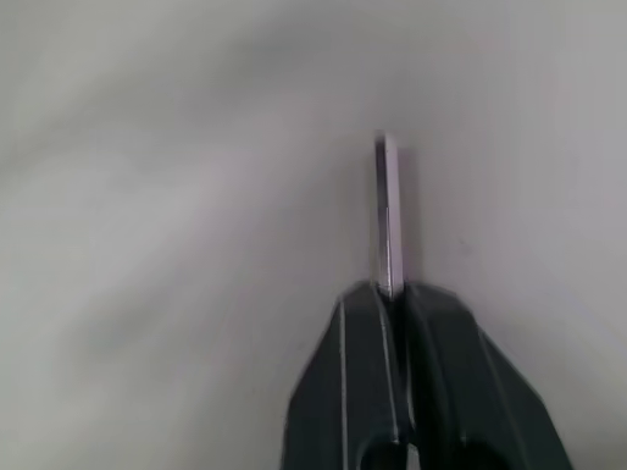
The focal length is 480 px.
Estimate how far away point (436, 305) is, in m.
0.079
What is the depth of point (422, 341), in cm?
7.2
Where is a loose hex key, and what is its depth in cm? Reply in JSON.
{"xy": [384, 217], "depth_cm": 10.0}
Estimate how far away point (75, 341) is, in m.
0.096
